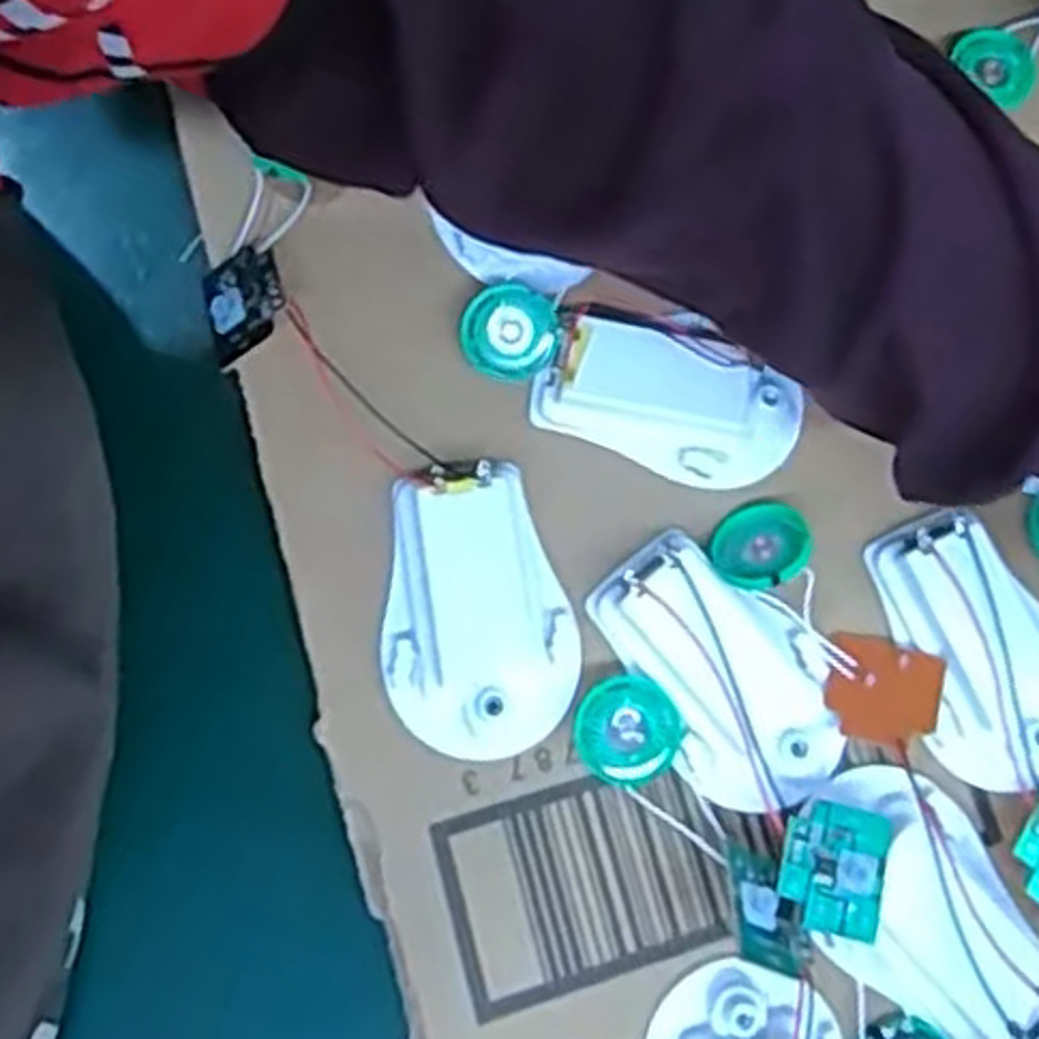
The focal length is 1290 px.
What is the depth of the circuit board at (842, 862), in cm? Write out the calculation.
Endpoints: (846, 804), (824, 934)
Actual span ≈ 3.4 cm
Span in the image = √((846 - 824)² + (934 - 804)²) = 132 px
Depth = focal length × actual span / span in the image = 1290 × 3.4 / 132 = 33.2 cm
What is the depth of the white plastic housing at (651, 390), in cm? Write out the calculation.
Endpoints: (558, 351), (794, 449)
Actual span ≈ 7.5 cm
Span in the image = √((794 - 558)² + (449 - 351)²) = 256 px
Depth = focal length × actual span / span in the image = 1290 × 7.5 / 256 = 37.8 cm
